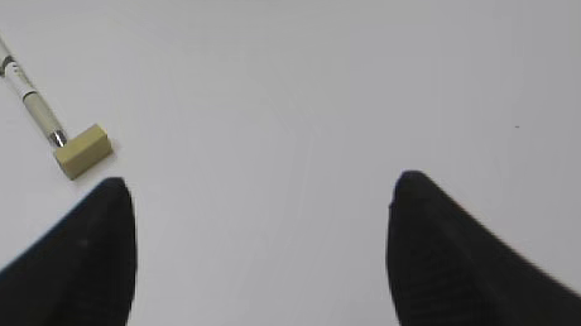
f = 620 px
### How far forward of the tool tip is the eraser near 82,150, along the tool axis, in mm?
Roughly 226 millimetres

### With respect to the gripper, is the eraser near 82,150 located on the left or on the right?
Left

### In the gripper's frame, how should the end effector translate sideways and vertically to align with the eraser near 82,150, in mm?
105 millimetres to the left; 111 millimetres down

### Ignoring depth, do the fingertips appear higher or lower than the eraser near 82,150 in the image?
Lower

